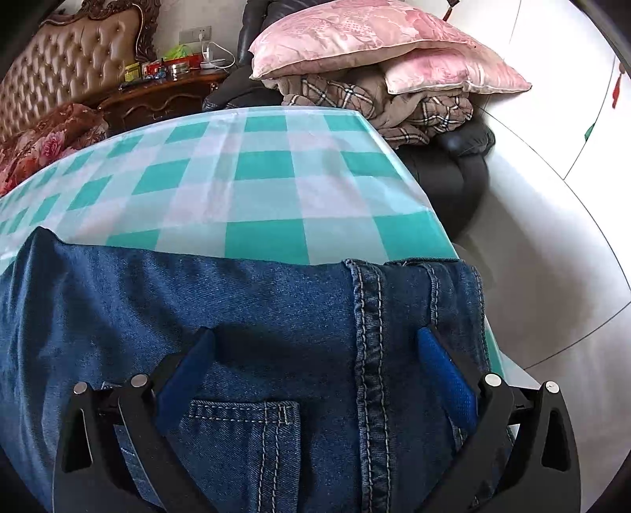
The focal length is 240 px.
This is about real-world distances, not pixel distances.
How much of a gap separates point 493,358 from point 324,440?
0.120m

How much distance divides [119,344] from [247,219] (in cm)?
12.5

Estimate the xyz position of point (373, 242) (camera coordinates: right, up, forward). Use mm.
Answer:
(42, 14, 174)

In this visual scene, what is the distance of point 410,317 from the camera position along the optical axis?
109mm

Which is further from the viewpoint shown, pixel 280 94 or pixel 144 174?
pixel 280 94

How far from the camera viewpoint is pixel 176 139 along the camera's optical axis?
256 millimetres

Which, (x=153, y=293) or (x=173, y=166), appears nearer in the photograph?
(x=153, y=293)

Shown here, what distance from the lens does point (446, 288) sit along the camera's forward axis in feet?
0.384

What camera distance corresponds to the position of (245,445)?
0.078 meters

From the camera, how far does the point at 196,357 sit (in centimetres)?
8.2

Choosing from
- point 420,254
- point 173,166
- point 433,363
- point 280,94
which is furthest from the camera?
point 280,94

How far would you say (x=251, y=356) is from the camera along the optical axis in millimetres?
99

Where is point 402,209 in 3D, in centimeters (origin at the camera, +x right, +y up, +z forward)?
(7.4, 4.5, 20.0)

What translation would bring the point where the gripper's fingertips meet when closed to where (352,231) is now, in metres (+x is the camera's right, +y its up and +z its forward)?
(0.026, 0.059, 0.050)

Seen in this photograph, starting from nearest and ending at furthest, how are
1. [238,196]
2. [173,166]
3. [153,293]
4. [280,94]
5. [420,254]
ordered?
1. [153,293]
2. [420,254]
3. [238,196]
4. [173,166]
5. [280,94]

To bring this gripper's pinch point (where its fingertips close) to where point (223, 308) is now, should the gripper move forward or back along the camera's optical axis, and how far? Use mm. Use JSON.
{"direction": "back", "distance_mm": 21}

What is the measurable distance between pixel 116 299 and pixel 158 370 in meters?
0.071

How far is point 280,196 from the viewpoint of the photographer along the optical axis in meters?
0.197

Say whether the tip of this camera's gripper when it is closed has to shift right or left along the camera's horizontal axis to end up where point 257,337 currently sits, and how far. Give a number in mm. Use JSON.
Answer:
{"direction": "left", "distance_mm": 27}

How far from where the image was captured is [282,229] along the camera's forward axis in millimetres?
174

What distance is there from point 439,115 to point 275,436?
749 millimetres

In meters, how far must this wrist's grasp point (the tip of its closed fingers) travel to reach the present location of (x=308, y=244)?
0.062

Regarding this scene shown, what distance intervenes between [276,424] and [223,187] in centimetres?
18.8

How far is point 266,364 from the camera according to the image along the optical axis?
0.321ft

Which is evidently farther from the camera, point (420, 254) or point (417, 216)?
point (417, 216)

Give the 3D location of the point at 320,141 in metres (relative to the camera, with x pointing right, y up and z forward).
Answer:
(0.005, 0.143, 0.266)

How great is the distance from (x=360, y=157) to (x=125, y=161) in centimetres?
30.1
